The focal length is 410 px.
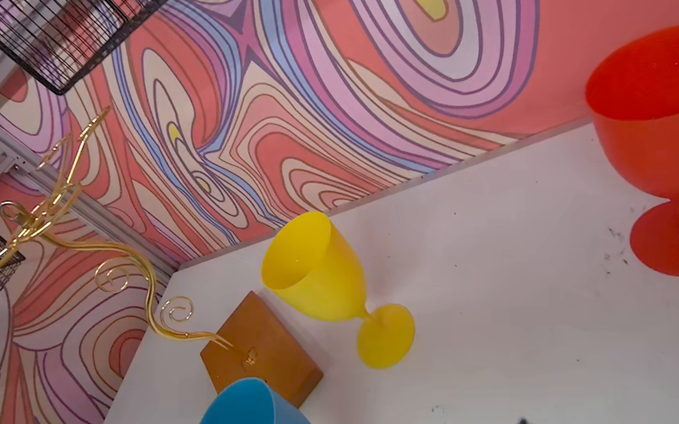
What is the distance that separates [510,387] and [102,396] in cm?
75.6

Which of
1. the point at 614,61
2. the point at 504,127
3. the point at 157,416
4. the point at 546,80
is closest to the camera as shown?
the point at 614,61

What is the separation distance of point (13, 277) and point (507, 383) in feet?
2.64

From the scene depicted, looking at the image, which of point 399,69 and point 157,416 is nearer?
point 399,69

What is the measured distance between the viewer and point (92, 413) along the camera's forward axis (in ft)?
2.46

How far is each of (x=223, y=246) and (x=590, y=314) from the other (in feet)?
2.26

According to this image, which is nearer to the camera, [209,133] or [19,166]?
[209,133]

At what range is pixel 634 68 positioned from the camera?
0.29 m

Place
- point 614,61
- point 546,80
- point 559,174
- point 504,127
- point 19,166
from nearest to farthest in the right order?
point 614,61
point 559,174
point 546,80
point 504,127
point 19,166

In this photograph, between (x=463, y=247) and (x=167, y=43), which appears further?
(x=167, y=43)

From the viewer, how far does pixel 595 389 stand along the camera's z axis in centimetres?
32.5

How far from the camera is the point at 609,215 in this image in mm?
407

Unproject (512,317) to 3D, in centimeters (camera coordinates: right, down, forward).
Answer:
(16.7, 9.7, 39.9)

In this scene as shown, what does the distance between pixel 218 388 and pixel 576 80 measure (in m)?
0.59

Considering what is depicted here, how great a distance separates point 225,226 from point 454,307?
1.724 feet

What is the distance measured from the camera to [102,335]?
0.80m

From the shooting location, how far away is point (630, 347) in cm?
32.9

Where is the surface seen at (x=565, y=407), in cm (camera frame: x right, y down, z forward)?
(18.1, 14.7, 32.8)

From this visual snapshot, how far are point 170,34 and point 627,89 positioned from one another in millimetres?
530

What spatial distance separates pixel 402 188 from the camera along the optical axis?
0.64 metres

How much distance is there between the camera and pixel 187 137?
0.68 metres

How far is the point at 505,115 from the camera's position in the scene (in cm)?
54.6

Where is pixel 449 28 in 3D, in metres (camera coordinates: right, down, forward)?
(0.127, -0.201, 0.488)
